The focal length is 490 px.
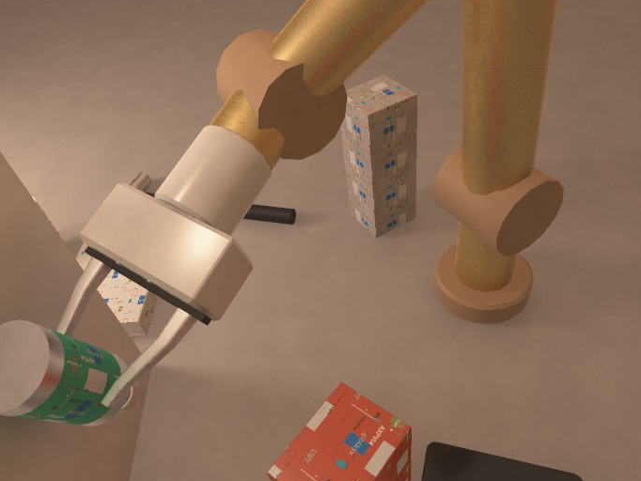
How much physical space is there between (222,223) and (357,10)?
19.2cm

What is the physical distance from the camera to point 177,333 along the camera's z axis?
1.230 feet

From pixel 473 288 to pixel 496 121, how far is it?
9.15 inches

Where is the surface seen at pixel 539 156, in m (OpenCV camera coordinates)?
(0.359, -0.137, 0.815)

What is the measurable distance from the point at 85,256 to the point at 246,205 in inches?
16.87

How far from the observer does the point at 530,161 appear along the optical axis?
46.5 cm

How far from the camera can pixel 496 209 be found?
0.479m

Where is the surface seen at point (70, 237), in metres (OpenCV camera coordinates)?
(-0.420, -0.005, 0.822)

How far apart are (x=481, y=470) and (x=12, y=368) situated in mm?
411

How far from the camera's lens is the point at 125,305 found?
2.141 feet

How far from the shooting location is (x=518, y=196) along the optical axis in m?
0.468

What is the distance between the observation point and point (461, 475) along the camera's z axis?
0.468 m

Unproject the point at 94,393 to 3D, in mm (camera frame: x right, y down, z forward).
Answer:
(-166, 112, 355)

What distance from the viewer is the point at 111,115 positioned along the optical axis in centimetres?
111.9

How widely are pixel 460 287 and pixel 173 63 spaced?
1015mm

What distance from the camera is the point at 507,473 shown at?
46.4 cm

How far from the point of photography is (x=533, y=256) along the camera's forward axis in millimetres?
665

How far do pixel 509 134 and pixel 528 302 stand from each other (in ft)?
0.863
